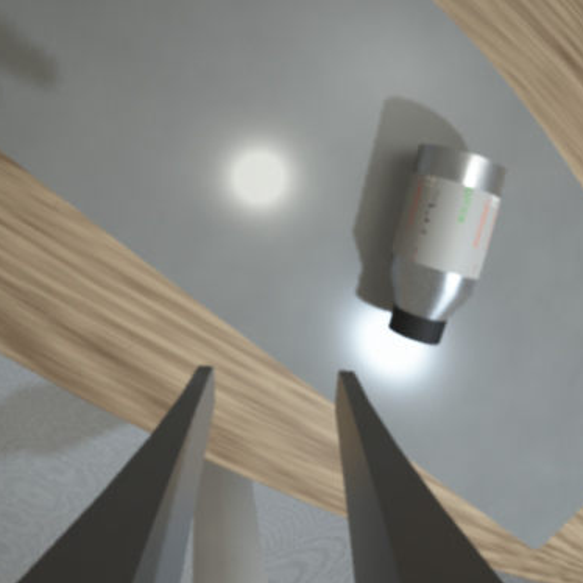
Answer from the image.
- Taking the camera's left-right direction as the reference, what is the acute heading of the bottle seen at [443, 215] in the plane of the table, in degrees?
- around 77°
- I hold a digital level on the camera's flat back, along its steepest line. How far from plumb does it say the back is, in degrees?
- around 72°
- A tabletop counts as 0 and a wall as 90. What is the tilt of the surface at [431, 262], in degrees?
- around 34°
